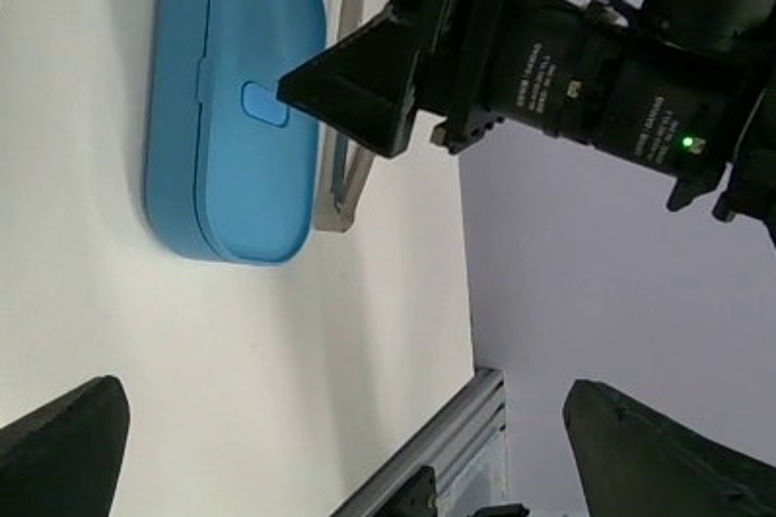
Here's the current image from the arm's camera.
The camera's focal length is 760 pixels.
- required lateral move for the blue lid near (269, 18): Left
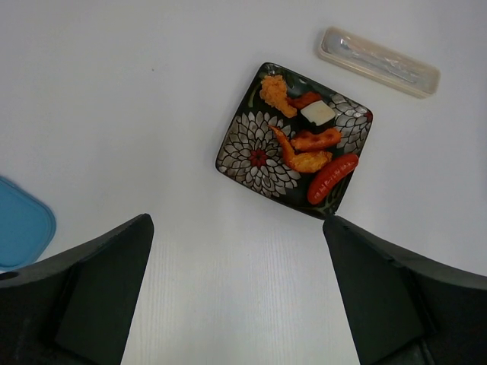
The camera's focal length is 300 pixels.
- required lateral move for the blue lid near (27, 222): Left
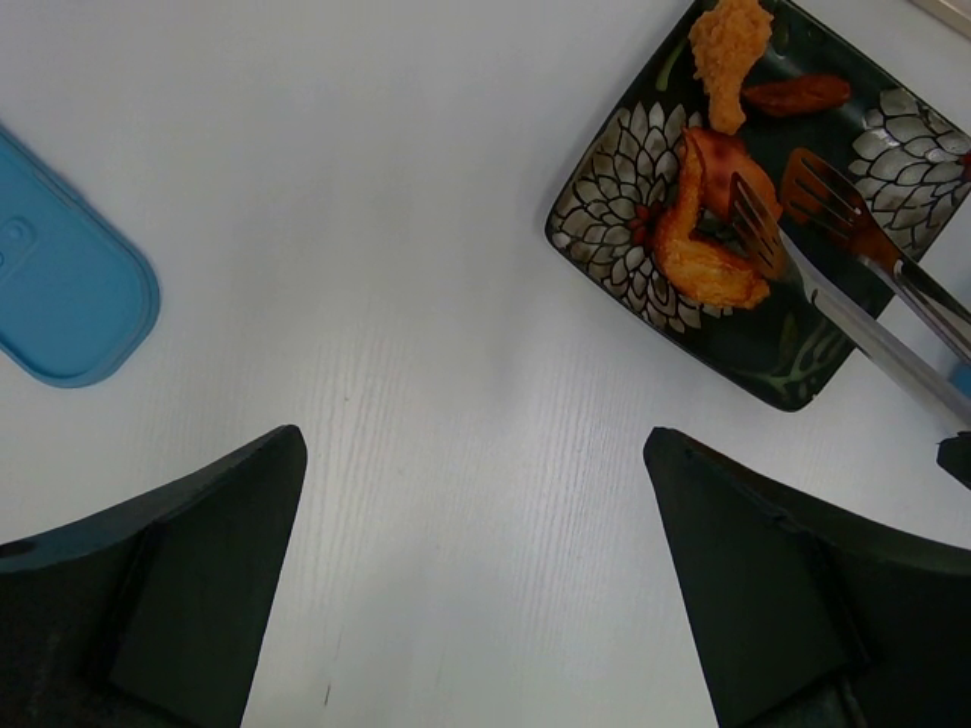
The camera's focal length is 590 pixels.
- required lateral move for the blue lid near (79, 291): Left
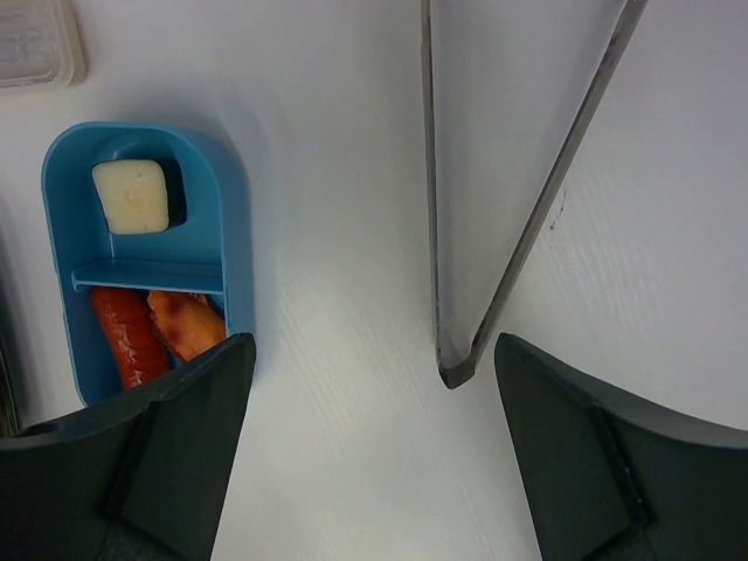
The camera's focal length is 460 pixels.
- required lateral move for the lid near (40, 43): Left
